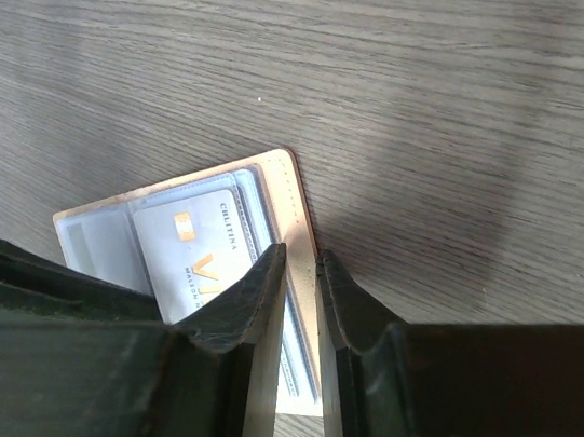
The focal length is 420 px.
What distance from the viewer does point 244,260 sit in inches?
6.39

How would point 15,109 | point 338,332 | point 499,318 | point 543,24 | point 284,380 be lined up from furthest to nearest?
point 15,109
point 284,380
point 499,318
point 543,24
point 338,332

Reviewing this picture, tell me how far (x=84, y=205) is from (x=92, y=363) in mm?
208

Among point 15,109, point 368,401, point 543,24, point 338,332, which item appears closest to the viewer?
point 368,401

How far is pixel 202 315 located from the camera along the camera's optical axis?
0.284 ft

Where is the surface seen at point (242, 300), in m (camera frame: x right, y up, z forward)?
(-0.011, -0.018, 0.096)

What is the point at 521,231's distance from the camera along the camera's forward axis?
11.4cm

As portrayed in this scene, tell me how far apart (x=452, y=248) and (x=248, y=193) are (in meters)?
0.073

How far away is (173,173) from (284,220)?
0.196 ft

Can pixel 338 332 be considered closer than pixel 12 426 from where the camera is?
No

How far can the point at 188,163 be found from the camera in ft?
0.575

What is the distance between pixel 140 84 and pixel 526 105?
0.484 feet

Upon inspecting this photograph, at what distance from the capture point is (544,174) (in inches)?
4.25

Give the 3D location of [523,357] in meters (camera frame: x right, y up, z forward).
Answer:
(0.018, -0.011, 0.032)

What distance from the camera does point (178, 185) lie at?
0.580 ft

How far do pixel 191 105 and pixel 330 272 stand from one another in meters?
0.093

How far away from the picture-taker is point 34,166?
24.0 centimetres

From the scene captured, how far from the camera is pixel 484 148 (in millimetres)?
114

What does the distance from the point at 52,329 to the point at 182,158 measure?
0.486 feet

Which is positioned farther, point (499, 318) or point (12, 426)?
point (499, 318)

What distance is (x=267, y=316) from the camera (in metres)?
0.090

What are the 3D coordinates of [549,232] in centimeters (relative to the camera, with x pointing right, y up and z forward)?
(6.9, -0.4, 11.1)

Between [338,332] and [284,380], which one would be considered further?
[284,380]
